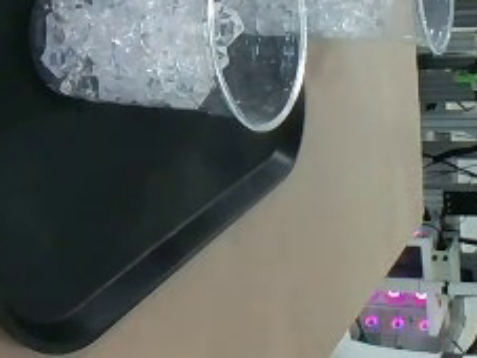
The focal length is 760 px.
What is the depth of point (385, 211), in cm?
83.9
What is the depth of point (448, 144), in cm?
260.6
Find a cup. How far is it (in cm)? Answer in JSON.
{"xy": [188, 26], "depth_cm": 29.2}
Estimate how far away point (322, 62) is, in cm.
66.6
